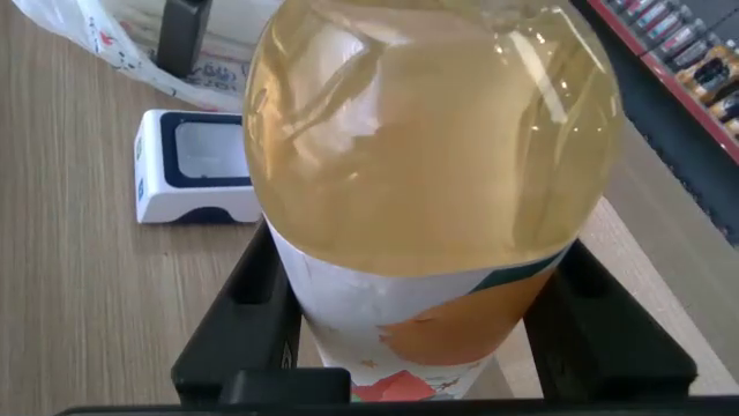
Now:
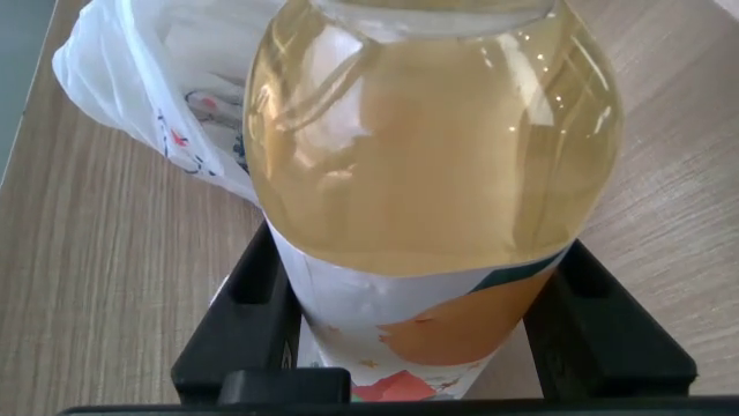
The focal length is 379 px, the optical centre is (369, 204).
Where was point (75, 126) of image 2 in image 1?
[23, 31]
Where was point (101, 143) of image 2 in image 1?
[44, 45]
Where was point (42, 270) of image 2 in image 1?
[17, 113]
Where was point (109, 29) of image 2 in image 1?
out of view
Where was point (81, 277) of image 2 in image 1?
[44, 120]
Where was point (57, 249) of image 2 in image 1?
[25, 103]
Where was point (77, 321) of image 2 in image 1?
[46, 142]
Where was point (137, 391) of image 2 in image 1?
[90, 181]
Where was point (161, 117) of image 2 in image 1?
[92, 24]
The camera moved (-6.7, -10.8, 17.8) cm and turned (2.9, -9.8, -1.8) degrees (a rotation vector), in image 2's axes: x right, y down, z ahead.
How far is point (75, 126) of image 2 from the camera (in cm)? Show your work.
Match in image 1: (23, 31)
Lens distortion: small
With the camera's turn undone = (23, 31) rotated by (-2.9, 9.8, 1.8) degrees = (136, 65)
Disparity in x = 136 − 75 = 61 px
Pixels from centre = 136 − 369 = -233 px
Depth = (focal length × move right − pixels from centre × move ahead) ÷ disparity = (379 × (-6.7) − (-233) × 17.8) ÷ 61 = (-2539.3 − (-4147.4)) ÷ 61 = 1608.1 ÷ 61 = 26.4 cm
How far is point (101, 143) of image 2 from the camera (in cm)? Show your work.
Match in image 1: (44, 45)
Lens distortion: small
With the camera's turn undone = (44, 45) rotated by (-2.9, 9.8, 1.8) degrees = (151, 76)
Disparity in y = 76 − 143 = -67 px
Pixels from centre = 76 − 204 = -128 px
Depth = (focal length × move down − pixels from centre × move ahead) ÷ disparity = (379 × (-10.8) − (-128) × 17.8) ÷ (-67) = (-4093.2 − (-2278.4)) ÷ (-67) = -1814.8 ÷ (-67) = 27.1 cm
